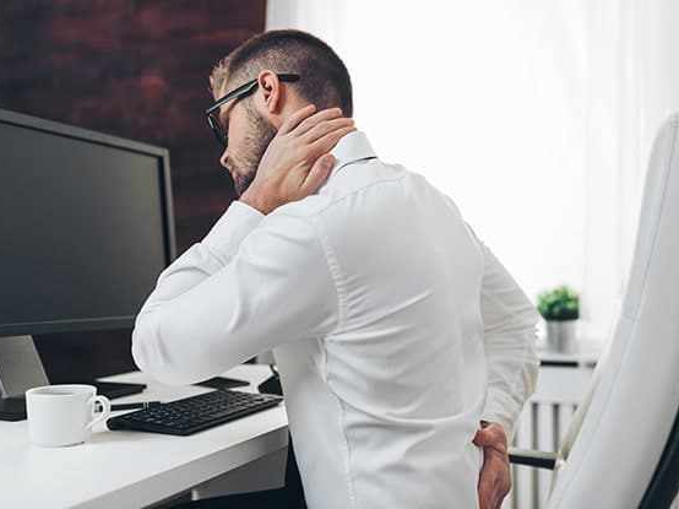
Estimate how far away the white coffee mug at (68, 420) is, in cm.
91.9
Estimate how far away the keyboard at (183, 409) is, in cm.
107.4
